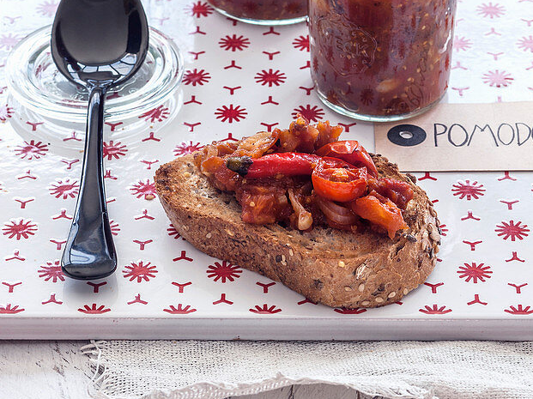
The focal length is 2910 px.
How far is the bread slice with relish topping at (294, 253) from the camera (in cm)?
111.3
